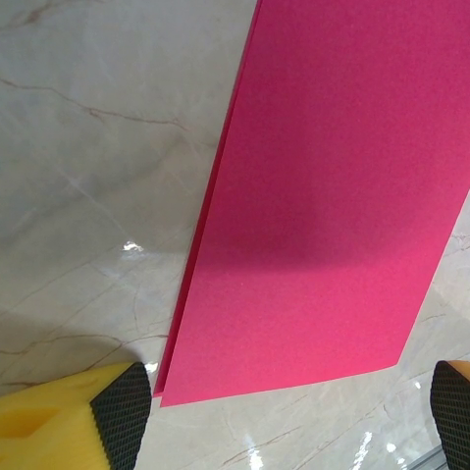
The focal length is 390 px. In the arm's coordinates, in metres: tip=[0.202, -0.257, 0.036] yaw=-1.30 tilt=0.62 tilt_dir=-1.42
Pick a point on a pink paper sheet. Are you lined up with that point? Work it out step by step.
Pink paper sheet: at (366, 104)
Spot straight below the gripper: (251, 338)
Gap right in the picture ≈ 0.036 m
Gap up in the picture ≈ 0.058 m
Picture right, in the arm's axes = (cos(yaw), sin(yaw)) = (cos(-1.30), sin(-1.30)) = (0.267, -0.964)
Picture up, in the arm's axes = (-sin(yaw), cos(yaw)) = (0.964, 0.267)
Move = gap right × picture right + gap up × picture up = 0.036 × (0.267, -0.964) + 0.058 × (0.964, 0.267) = (0.066, -0.019) m
Target = tip + move = (0.202, -0.257) + (0.066, -0.019) = (0.268, -0.276) m
Distance to move = √(0.066² + (-0.019)²) = 0.069 m
Lined up (within 0.02 m)? 0.069 ≥ 0.02, so no
